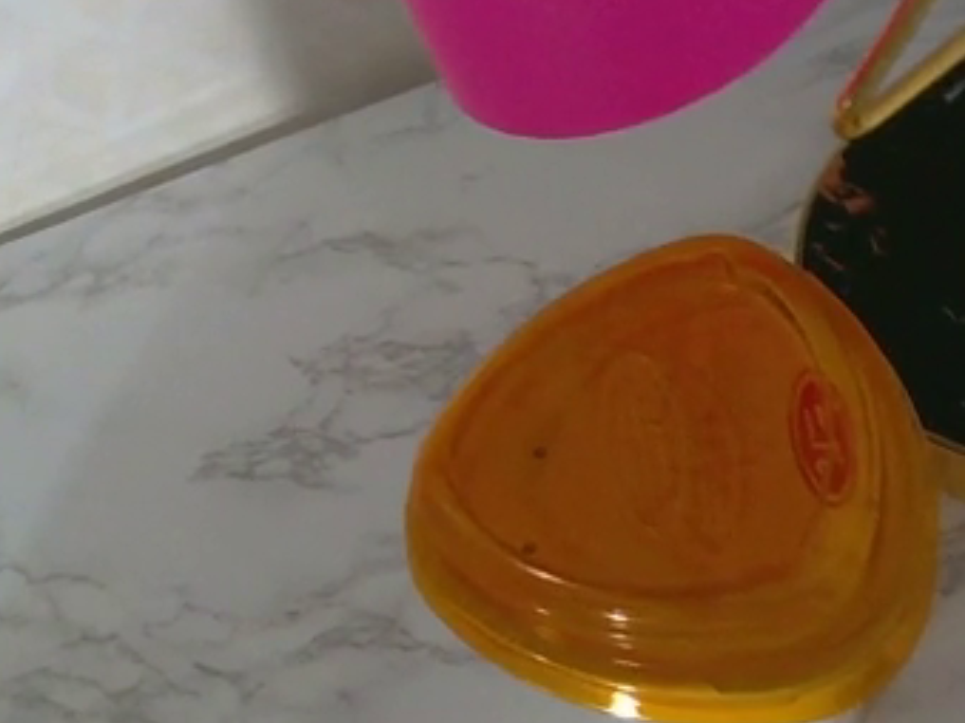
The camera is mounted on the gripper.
(1) Ignore everything else; how wide is the translucent orange domed lid located at (673, 502)? Measure in inches. Just the number.
Solution: 3.6
(2) Estimate the camera's range to the translucent orange domed lid located at (673, 502). Measure in inches. Just the number.
Solution: 7.9
